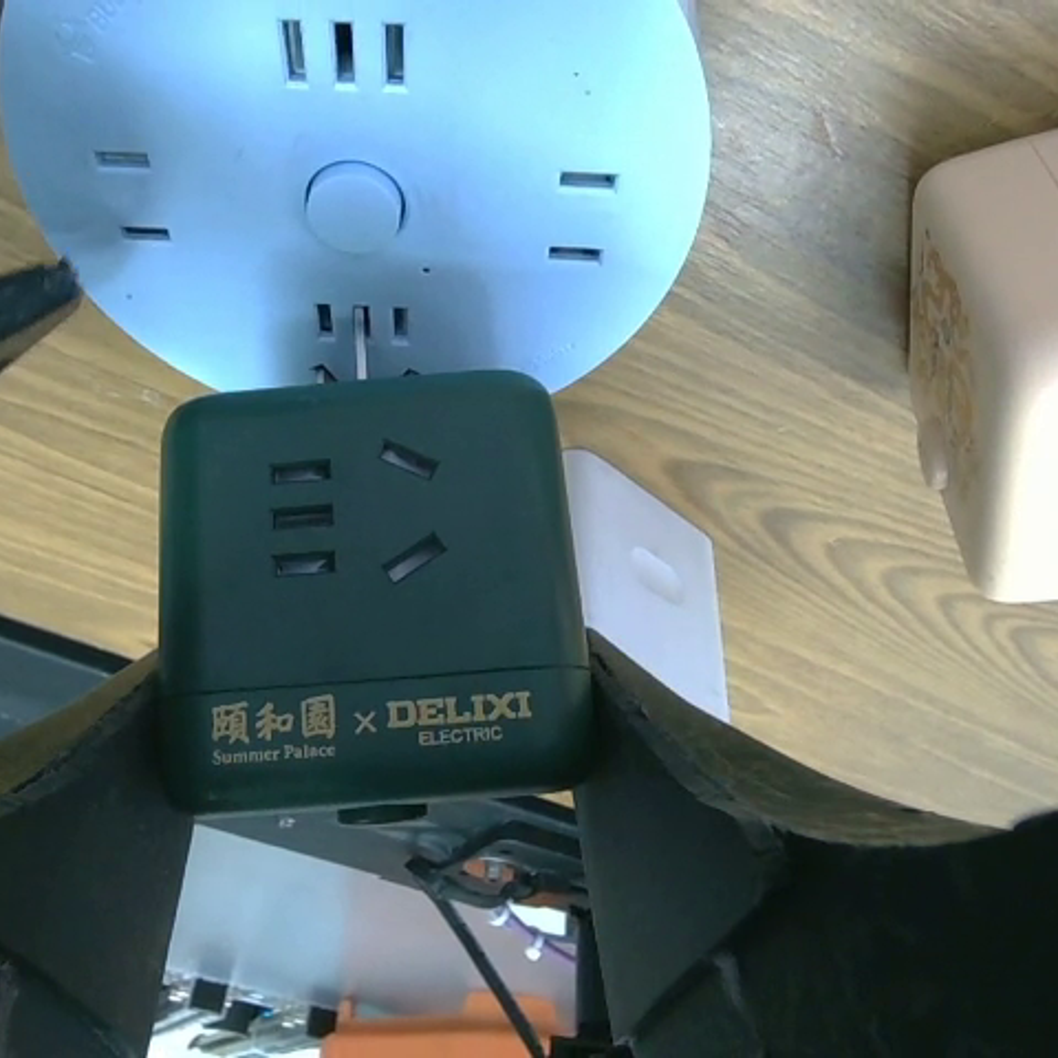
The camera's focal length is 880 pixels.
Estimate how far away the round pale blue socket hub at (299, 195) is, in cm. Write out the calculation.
Actual span ≈ 9.7 cm
Endpoints: (25, 195), (704, 195)
Span in pixels = 704 − 25 = 679 px
Depth = focal length × actual span / span in pixels = 880 × 9.7 / 679 = 12.6 cm
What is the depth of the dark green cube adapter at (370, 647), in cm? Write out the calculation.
Actual span ≈ 5.5 cm
Endpoints: (348, 385), (384, 806)
Span in pixels = √((384 − 348)² + (806 − 385)²) = 423 px
Depth = focal length × actual span / span in pixels = 880 × 5.5 / 423 = 11.4 cm
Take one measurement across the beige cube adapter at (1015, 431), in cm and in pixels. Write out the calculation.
Actual span ≈ 7.2 cm
Endpoints: (1015, 142), (1015, 600)
Span in pixels = 600 − 142 = 458 px
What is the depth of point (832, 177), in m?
0.148
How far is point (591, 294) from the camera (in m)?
0.133
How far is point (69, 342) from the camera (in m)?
0.199
